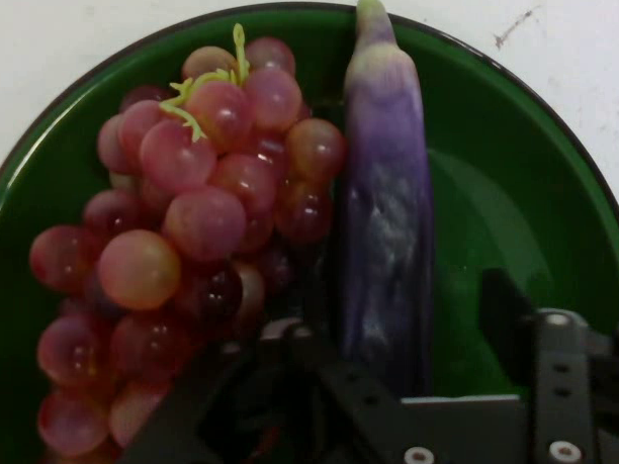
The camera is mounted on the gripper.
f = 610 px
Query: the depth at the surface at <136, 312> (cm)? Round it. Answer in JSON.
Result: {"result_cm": 16}
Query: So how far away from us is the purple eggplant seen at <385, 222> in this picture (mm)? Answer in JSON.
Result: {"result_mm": 186}
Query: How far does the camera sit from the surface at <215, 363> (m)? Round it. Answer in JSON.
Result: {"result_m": 0.14}
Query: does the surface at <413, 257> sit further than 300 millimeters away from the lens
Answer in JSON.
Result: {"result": false}
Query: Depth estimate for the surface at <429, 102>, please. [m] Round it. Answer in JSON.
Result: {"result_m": 0.23}
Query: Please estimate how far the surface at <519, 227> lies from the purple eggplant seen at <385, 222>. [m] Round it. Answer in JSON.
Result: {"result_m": 0.07}
